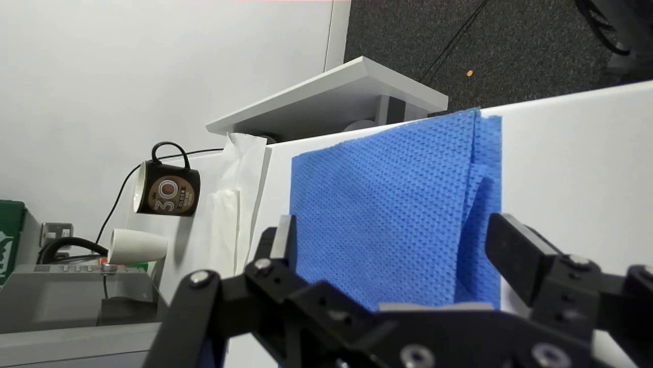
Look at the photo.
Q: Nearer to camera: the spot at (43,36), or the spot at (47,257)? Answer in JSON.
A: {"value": "spot at (47,257)"}
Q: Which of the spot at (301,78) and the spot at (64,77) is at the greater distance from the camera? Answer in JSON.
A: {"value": "spot at (301,78)"}
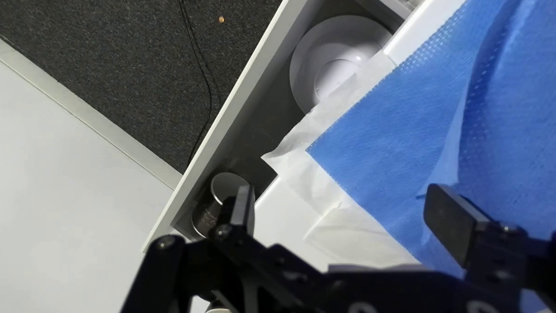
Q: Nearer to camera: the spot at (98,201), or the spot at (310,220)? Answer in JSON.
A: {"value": "spot at (310,220)"}
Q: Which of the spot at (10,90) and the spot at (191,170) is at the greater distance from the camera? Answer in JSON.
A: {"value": "spot at (10,90)"}
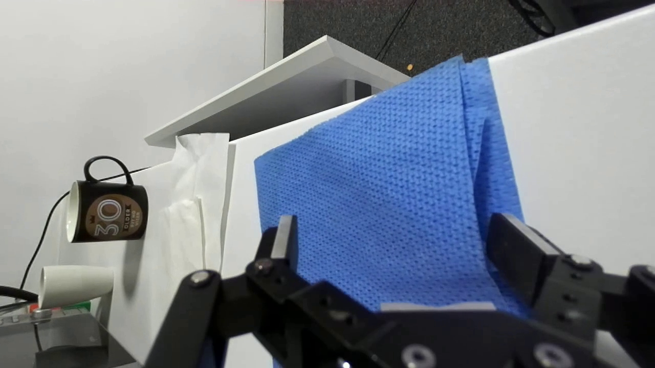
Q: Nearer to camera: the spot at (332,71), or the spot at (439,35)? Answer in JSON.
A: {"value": "spot at (332,71)"}
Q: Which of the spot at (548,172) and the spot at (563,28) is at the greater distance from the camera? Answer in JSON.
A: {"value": "spot at (563,28)"}
